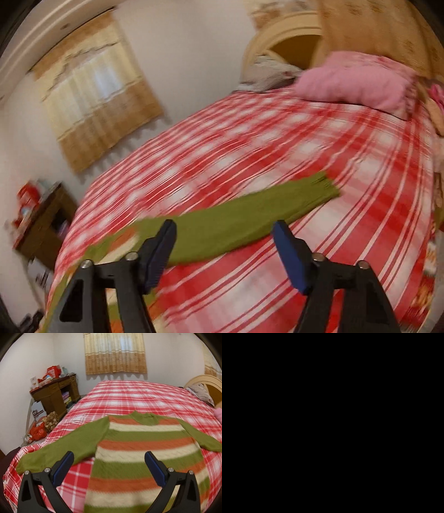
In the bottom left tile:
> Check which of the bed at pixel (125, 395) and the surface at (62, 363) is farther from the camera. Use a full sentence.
In terms of distance to the camera, between the bed at pixel (125, 395) and the surface at (62, 363) the larger belongs to the surface at (62, 363).
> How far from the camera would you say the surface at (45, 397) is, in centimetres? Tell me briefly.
The surface at (45, 397) lies at roughly 111.5cm from the camera.
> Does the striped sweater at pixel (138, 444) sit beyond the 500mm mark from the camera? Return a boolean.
False
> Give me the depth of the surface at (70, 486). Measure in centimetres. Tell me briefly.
Measured from the camera, the surface at (70, 486) is 16.3cm away.
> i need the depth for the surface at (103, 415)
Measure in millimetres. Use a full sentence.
The distance from the camera to the surface at (103, 415) is 387mm.
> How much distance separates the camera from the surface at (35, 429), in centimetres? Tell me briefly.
The surface at (35, 429) is at a depth of 104.8cm.
